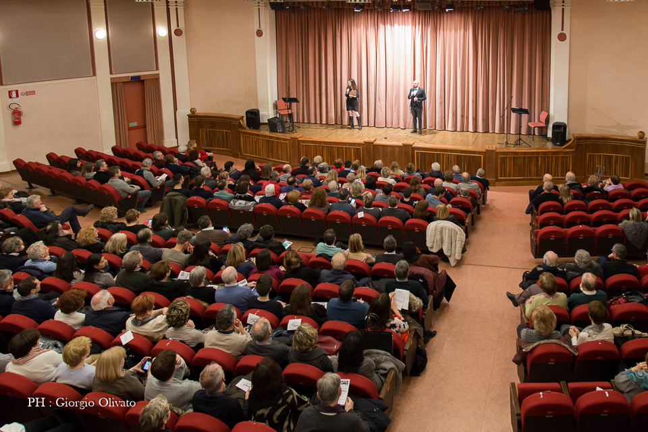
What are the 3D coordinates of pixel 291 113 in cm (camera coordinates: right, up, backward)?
(-85, 265, -1499)

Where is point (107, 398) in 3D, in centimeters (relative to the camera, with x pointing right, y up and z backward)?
(-147, -124, -392)

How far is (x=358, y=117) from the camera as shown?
15133 millimetres

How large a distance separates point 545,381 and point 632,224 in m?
3.43

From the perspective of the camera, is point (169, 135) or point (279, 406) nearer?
point (279, 406)

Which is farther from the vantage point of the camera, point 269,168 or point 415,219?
point 269,168

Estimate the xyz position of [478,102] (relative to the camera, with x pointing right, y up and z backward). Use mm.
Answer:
(3812, 2811, -14281)

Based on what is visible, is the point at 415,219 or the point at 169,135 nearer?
the point at 415,219

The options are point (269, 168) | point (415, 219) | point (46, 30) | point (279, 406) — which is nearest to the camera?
point (279, 406)

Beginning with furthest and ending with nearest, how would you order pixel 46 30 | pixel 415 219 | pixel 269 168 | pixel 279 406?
1. pixel 46 30
2. pixel 269 168
3. pixel 415 219
4. pixel 279 406

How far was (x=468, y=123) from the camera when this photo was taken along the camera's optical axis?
14570 millimetres

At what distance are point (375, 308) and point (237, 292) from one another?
53.2 inches

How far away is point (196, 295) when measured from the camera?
5.59 meters

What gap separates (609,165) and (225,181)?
758 cm

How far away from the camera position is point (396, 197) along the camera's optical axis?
863 cm

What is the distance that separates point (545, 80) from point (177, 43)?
919 cm

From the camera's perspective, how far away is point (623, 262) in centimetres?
614

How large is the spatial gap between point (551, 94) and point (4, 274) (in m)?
11.0

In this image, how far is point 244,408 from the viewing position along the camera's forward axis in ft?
12.9

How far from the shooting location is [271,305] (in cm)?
529

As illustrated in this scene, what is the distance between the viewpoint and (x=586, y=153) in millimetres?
11516

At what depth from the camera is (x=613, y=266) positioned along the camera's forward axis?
20.1 feet

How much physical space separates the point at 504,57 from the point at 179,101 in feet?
27.2
